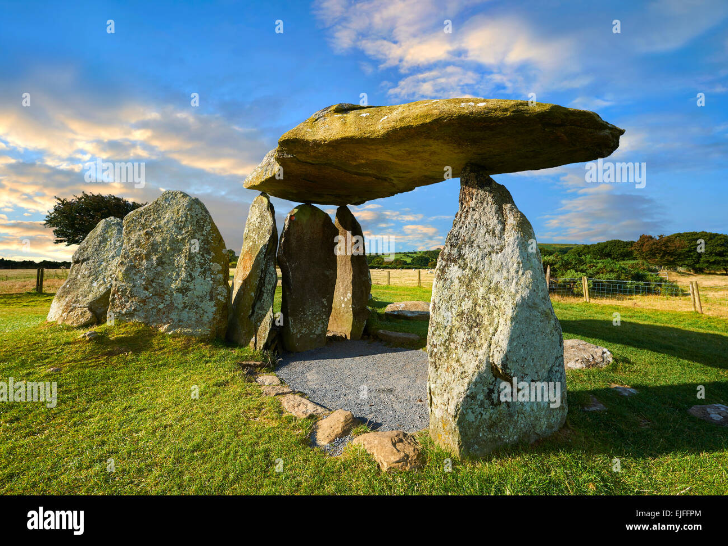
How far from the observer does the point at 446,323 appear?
4.51 metres

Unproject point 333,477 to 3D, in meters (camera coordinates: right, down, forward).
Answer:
(-0.32, 2.13, 3.76)

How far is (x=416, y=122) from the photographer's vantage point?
13.9ft

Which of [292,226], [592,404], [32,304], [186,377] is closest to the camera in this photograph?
[592,404]

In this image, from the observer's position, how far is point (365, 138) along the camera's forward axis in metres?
4.85

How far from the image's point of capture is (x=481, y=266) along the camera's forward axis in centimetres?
445

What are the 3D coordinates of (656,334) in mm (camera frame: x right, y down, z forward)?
(9128, 1904, 11225)

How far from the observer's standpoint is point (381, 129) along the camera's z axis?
4.59 metres

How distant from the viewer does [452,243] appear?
15.6 ft

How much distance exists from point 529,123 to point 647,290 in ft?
61.7

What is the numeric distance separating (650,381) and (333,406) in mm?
5961

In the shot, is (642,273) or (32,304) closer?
(32,304)

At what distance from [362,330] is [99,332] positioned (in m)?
5.83

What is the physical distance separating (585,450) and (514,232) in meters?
2.64

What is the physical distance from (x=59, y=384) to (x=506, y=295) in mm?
6996

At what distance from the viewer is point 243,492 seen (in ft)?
11.7

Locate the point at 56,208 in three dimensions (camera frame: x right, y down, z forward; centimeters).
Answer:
(-2406, -507, 2826)

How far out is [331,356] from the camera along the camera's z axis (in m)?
8.28

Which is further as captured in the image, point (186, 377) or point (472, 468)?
point (186, 377)

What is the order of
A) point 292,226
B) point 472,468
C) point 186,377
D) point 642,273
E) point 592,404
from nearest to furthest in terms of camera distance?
point 472,468, point 592,404, point 186,377, point 292,226, point 642,273

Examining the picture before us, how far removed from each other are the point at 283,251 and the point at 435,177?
399 cm

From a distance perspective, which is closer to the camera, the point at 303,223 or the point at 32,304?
the point at 303,223
